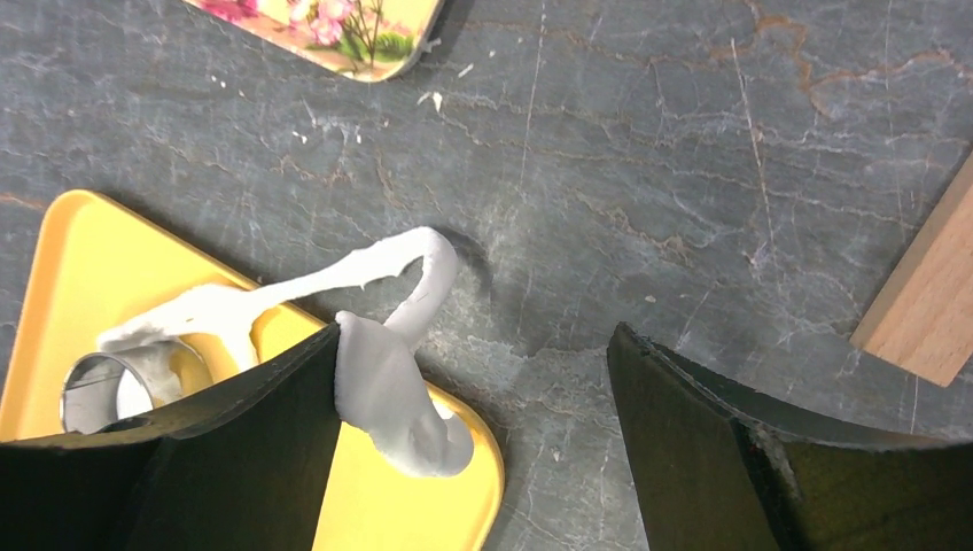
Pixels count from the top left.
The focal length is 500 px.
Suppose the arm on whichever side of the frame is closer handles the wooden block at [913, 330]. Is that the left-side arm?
no
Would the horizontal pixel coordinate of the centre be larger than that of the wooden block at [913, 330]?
no
